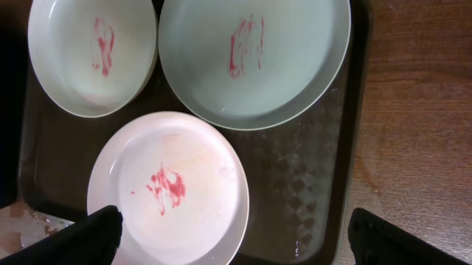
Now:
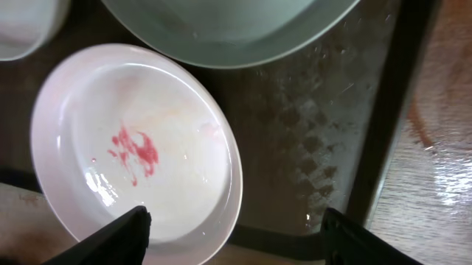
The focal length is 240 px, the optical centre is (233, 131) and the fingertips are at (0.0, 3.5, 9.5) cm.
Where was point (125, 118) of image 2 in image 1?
[165, 162]
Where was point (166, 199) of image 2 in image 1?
[186, 226]
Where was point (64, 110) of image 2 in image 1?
[119, 155]
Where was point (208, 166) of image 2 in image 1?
[223, 200]
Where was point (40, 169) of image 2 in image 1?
[90, 197]
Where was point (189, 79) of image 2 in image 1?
[216, 136]
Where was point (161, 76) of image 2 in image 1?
[196, 134]
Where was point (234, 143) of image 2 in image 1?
[245, 182]
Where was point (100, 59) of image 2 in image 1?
[156, 121]
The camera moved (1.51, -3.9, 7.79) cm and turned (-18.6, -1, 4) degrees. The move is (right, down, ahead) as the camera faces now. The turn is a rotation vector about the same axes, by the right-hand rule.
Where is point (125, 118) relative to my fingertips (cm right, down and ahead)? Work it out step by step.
Same point in image 1: (165, 162)
Lens distortion: small
Without the rotation = (165, 162) rotated by (18.6, 1, -4) degrees = (169, 88)
Parallax in x = 169 - 125 = 44 px
Pixels from centre = 169 - 233 = -64 px
Depth = (focal length * move right - pixels from centre * move ahead) / parallax = (240 * 1.51 - (-64) * 7.79) / 44 = (362.4 - (-498.56)) / 44 = 860.96 / 44 = 19.6 cm
Right of the camera = (x - centre x) * depth / focal length = (125 - 233) * 19.6 / 240 = -8.8 cm
Down from the camera = (y - centre y) * depth / focal length = (118 - 131) * 19.6 / 240 = -1.1 cm
From the fingertips = (right, down, depth) - fingertips = (-8.8, -1.1, 19.6) - (0.0, 3.5, 9.5) = (-8.8, -4.6, 10.1) cm
Between the fingers? no
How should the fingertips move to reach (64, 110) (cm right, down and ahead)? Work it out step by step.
Same point in image 1: (119, 155)
Lens distortion: small
Without the rotation = (119, 155) rotated by (18.6, 1, -4) degrees = (122, 84)
Parallax in x = 122 - 64 = 58 px
Pixels from centre = 122 - 233 = -111 px
Depth = (focal length * move right - pixels from centre * move ahead) / parallax = (240 * 1.51 - (-111) * 7.79) / 58 = (362.4 - (-864.69)) / 58 = 1227.09 / 58 = 21.2 cm
Right of the camera ~ -15.1 cm
Down from the camera ~ -1.9 cm
From the fingertips = (right, down, depth) - fingertips = (-15.1, -1.9, 21.2) - (0.0, 3.5, 9.5) = (-15.1, -5.4, 11.7) cm
Between the fingers? no
